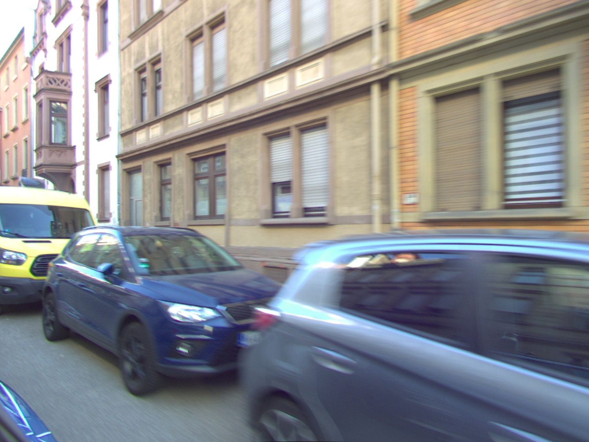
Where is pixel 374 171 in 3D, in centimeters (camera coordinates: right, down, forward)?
(142, -85, 642)

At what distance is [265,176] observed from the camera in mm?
8597

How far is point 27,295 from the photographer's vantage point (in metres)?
6.21

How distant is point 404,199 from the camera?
616 cm

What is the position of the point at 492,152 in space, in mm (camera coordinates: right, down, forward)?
(2880, -961, 5240)

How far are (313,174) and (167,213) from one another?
22.4 ft

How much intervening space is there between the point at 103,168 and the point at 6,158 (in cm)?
1861

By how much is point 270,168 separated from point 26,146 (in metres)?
23.1

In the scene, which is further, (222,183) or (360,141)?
(222,183)

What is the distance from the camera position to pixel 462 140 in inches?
224

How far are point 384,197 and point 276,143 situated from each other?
3241 mm

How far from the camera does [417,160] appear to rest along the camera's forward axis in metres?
6.03

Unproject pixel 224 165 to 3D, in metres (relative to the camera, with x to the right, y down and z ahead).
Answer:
(-2.02, -1.56, 10.67)

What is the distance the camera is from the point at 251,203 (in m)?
8.93

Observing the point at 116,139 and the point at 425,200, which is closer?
the point at 425,200

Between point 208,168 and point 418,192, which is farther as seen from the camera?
point 208,168

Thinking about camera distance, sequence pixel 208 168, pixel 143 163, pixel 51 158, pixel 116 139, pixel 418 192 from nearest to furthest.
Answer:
1. pixel 418 192
2. pixel 208 168
3. pixel 143 163
4. pixel 116 139
5. pixel 51 158

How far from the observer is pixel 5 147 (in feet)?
92.4

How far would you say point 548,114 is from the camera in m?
5.14

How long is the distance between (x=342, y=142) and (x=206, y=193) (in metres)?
5.53

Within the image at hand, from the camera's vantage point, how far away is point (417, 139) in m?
6.00

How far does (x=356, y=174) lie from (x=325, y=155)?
3.28ft

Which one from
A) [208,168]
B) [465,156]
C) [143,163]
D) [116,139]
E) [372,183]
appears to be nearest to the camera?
[465,156]
